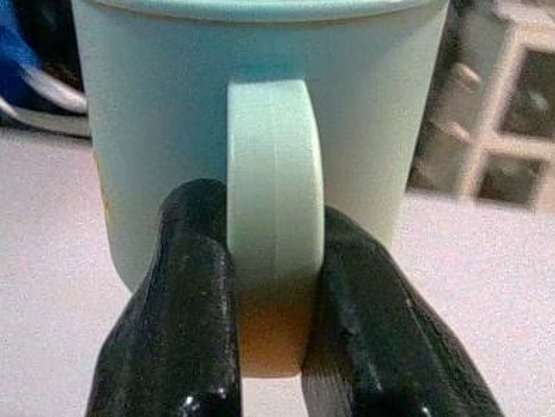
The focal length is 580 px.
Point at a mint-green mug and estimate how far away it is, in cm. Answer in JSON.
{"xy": [259, 51], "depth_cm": 9.5}
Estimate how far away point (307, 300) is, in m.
0.075
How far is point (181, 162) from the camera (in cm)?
11.3
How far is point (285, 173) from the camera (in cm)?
7.4
